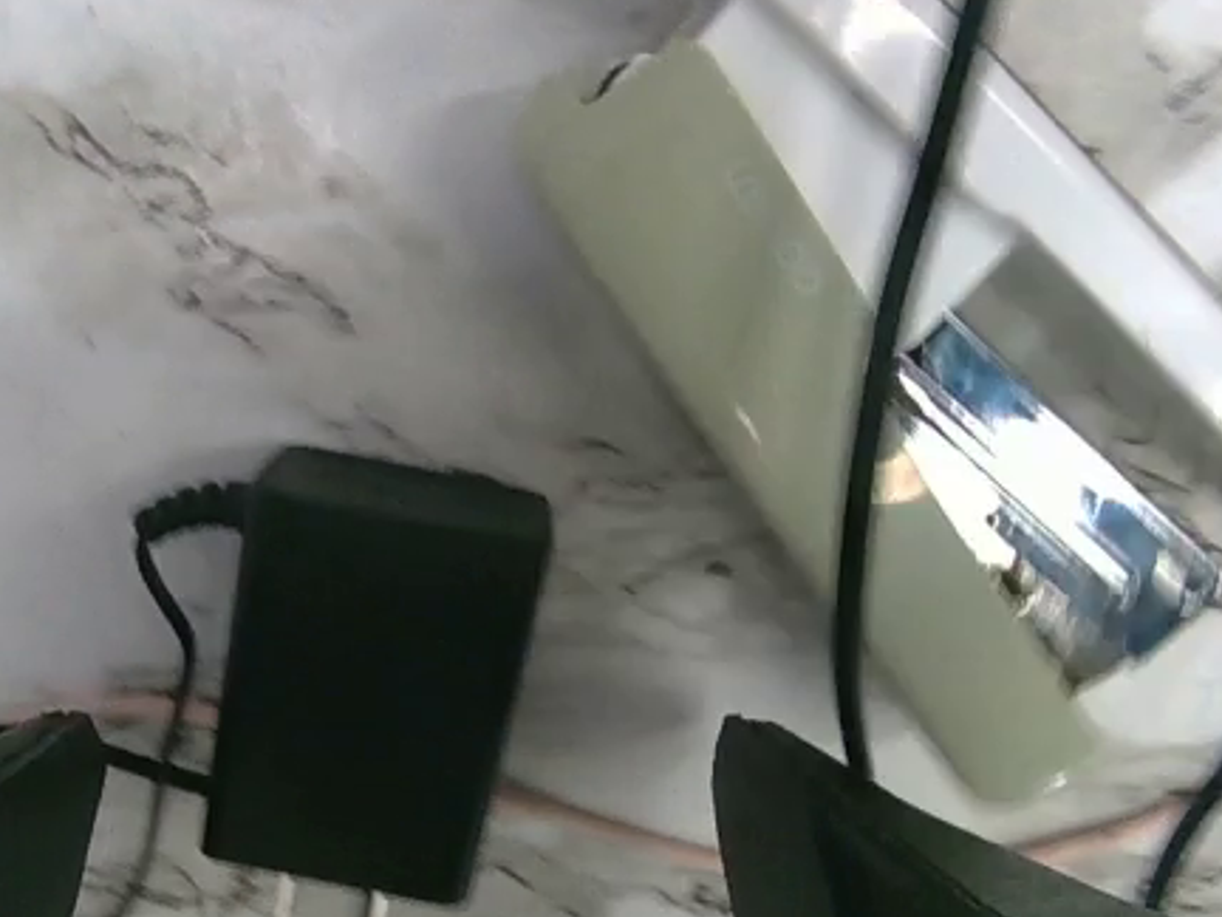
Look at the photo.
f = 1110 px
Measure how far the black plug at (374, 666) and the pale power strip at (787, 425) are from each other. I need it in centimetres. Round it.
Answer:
My estimate is 5 centimetres.
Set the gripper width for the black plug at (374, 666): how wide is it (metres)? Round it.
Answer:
0.03 metres, roughly.
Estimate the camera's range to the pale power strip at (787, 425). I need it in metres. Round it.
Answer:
It's about 0.12 metres away.
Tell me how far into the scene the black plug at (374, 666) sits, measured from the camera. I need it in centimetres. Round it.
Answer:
It's roughly 13 centimetres from the lens.
